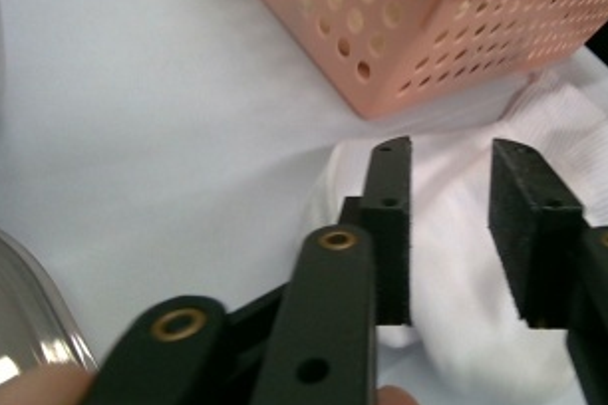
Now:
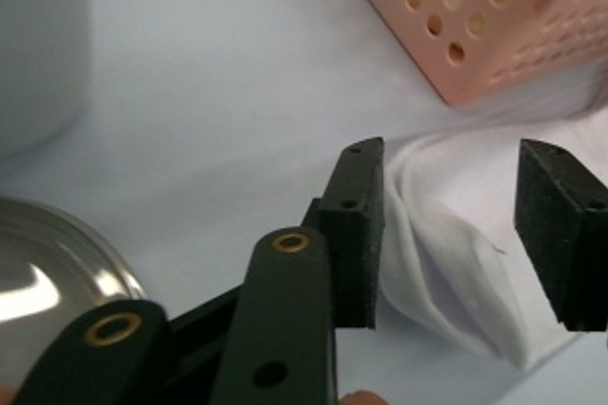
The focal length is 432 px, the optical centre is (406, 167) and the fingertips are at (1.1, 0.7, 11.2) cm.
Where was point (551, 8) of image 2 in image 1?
[433, 26]
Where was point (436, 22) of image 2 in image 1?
[344, 45]
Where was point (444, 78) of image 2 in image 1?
[355, 93]
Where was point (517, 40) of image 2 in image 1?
[413, 56]
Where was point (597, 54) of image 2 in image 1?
[506, 70]
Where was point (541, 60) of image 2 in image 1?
[446, 75]
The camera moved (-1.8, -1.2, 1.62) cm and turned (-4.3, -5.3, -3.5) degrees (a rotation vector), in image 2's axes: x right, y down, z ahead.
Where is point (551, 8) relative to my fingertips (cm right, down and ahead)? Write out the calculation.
Match in image 1: (433, 26)
Lens distortion: small
Corrected for the turn = (433, 26) rotated by (4.3, 5.3, 3.5) degrees = (485, -9)
Parallax in x = 485 - 551 = -66 px
Pixels from centre = 485 - 406 = 79 px
Depth = (focal length * move right - pixels from centre * move ahead) / parallax = (432 * (-1.8) - 79 * 1.62) / (-66) = (-777.6 - 127.98) / (-66) = -905.58 / (-66) = 13.7 cm
Right of the camera = (x - centre x) * depth / focal length = (551 - 406) * 13.7 / 432 = 4.6 cm
Down from the camera = (y - centre y) * depth / focal length = (8 - 167) * 13.7 / 432 = -5.0 cm
Offset = (right, down, depth) - fingertips = (4.6, -5.0, 13.7) - (1.1, 0.7, 11.2) = (3.5, -5.7, 2.5) cm
If I closed now, would that point be between the fingertips? no
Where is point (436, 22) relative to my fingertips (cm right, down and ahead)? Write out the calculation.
Match in image 1: (344, 45)
Lens distortion: small
Corrected for the turn = (344, 45) rotated by (4.3, 5.3, 3.5) degrees = (392, 8)
Parallax in x = 392 - 436 = -44 px
Pixels from centre = 392 - 406 = -14 px
Depth = (focal length * move right - pixels from centre * move ahead) / parallax = (432 * (-1.8) - (-14) * 1.62) / (-44) = (-777.6 - (-22.68)) / (-44) = -754.92 / (-44) = 17.2 cm
Right of the camera = (x - centre x) * depth / focal length = (436 - 406) * 17.2 / 432 = 1.2 cm
Down from the camera = (y - centre y) * depth / focal length = (22 - 167) * 17.2 / 432 = -5.8 cm
Offset = (right, down, depth) - fingertips = (1.2, -5.8, 17.2) - (1.1, 0.7, 11.2) = (0.1, -6.5, 6.0) cm
If I closed now, would that point be between the fingertips? no
